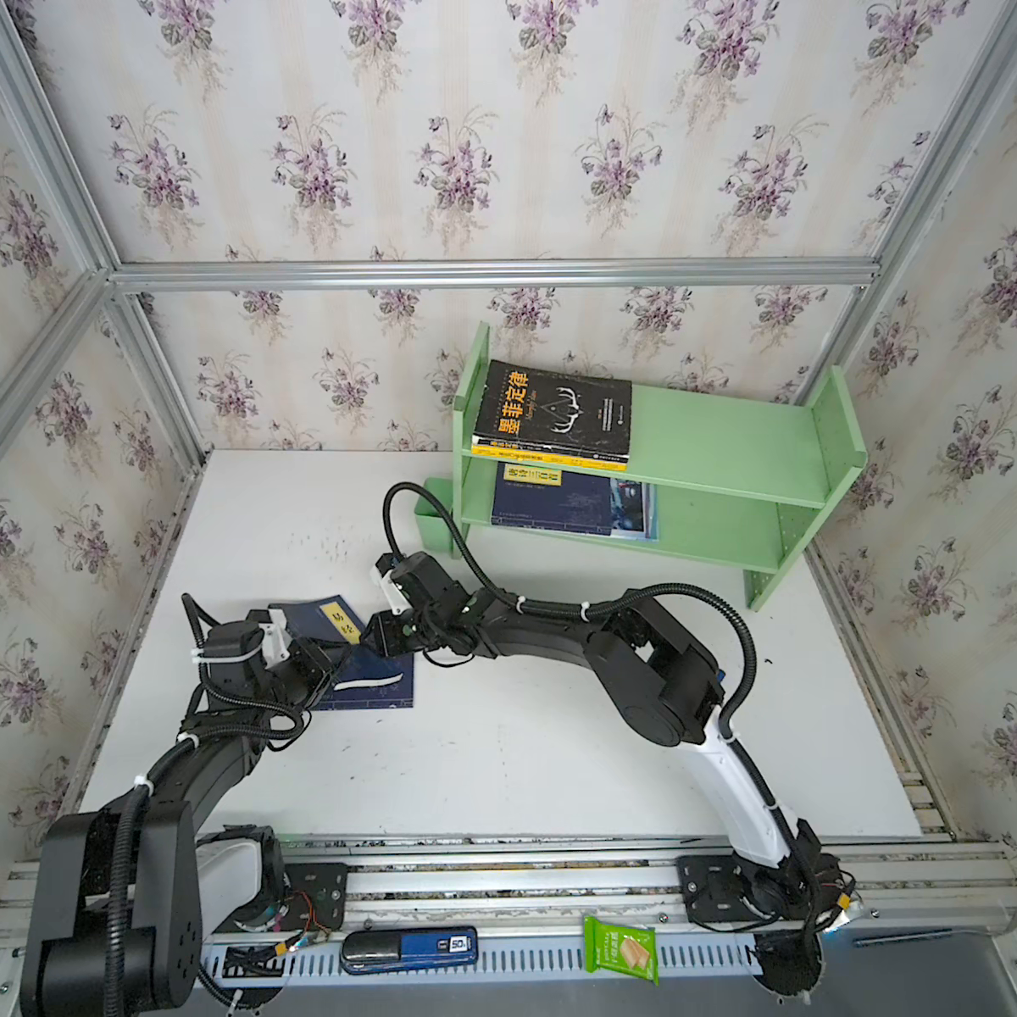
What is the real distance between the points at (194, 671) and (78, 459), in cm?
44.6
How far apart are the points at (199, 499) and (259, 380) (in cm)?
25.0
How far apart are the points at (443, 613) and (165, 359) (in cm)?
71.8
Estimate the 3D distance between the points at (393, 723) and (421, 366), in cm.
63.6
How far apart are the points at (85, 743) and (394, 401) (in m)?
0.74
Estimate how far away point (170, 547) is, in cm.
114.3
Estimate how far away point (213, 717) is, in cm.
65.3
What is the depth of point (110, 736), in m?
0.87
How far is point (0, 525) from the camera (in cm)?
76.6
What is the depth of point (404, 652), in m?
0.87
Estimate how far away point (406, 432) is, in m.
1.25
